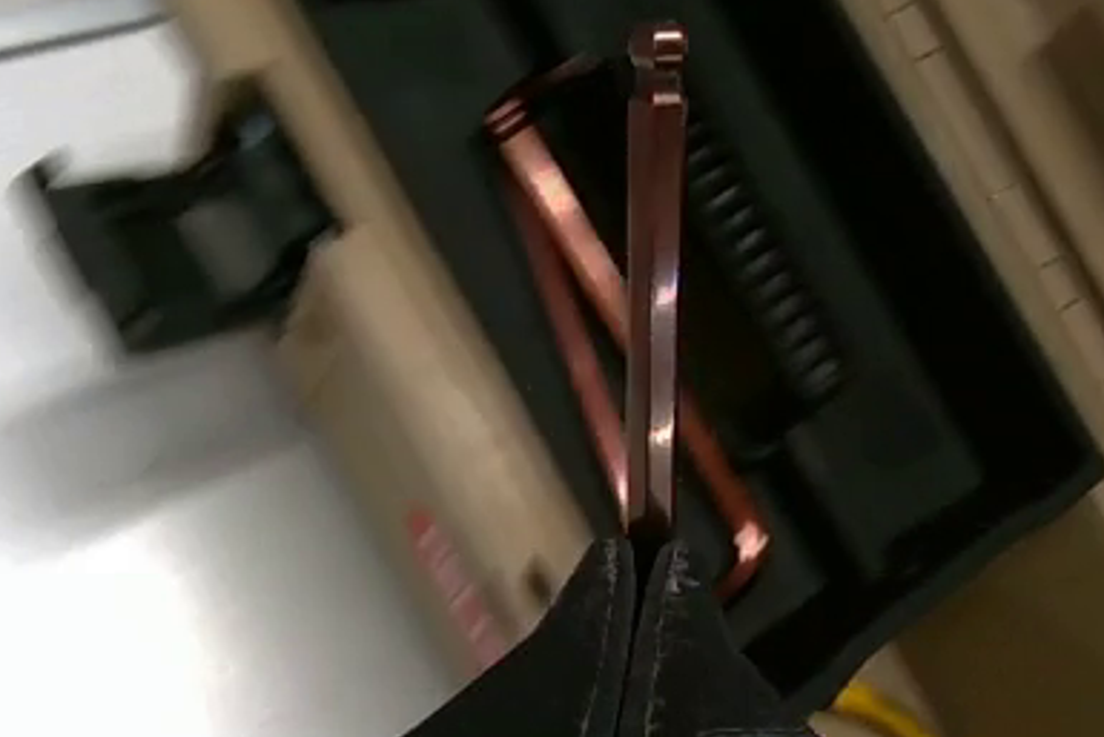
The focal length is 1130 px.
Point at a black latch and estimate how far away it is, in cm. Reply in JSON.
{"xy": [190, 250], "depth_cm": 30.4}
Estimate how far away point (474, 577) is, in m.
0.298
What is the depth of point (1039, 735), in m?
0.490
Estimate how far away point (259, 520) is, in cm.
42.3
